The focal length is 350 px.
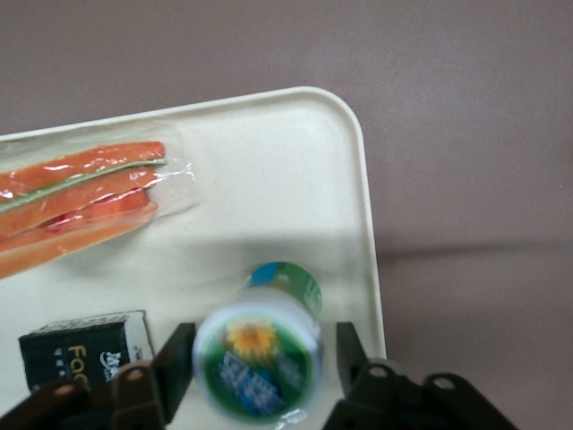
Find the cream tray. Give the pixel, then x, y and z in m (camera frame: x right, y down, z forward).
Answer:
[269,171], at (-0.013, -0.027, 0.215)

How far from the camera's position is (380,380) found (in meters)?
0.099

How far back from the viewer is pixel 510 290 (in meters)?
0.208

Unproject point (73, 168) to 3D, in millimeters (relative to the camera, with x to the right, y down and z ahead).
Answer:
(-103, -22, 162)

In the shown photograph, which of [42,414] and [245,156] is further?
[245,156]

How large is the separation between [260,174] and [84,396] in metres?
0.145

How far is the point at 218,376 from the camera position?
0.457 ft

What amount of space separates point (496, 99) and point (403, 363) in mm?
170

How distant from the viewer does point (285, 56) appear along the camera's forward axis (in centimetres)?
21.1

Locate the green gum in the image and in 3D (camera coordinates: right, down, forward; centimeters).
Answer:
(258,367), at (-1.3, 6.1, 13.8)

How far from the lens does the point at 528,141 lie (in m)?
0.199

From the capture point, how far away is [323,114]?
0.207m

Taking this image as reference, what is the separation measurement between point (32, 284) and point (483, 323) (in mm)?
300

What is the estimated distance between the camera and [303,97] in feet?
0.675

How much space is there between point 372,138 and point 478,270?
103mm

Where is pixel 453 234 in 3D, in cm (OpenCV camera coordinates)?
(9.9, 1.1, 20.9)

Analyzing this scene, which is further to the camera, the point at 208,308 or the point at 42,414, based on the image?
the point at 208,308

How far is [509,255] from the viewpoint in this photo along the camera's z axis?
0.206 meters

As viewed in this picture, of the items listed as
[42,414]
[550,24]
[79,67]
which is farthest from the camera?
[79,67]
